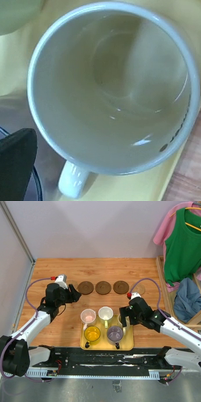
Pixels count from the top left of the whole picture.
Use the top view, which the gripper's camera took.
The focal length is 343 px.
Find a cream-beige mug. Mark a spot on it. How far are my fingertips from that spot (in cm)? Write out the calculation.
Where the fingertips would meet: at (135, 139), depth ≈ 14.9 cm
Cream-beige mug: at (109, 87), depth ≈ 25.0 cm
Ahead = object depth - fingertip depth = 25.0 - 14.9 = 10.1 cm
Right of the fingertips ≈ -2.3 cm
Down from the fingertips ≈ -2.5 cm
Total distance = √(ahead² + right² + down²) = √(10.1² + (-2.3)² + (-2.5)²) = 10.7 cm
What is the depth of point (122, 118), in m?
0.237
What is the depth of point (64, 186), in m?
0.180
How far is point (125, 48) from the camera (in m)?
0.244
